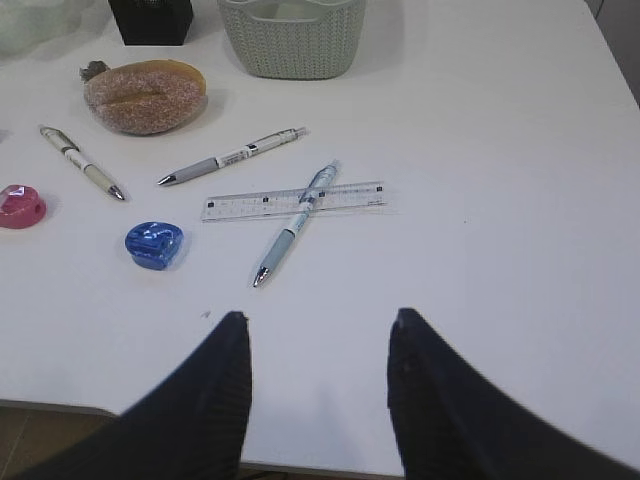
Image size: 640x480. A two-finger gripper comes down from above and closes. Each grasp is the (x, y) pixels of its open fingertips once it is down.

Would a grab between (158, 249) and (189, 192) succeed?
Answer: No

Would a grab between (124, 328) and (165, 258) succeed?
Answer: No

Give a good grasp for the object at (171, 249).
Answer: [[121, 243], [190, 254]]

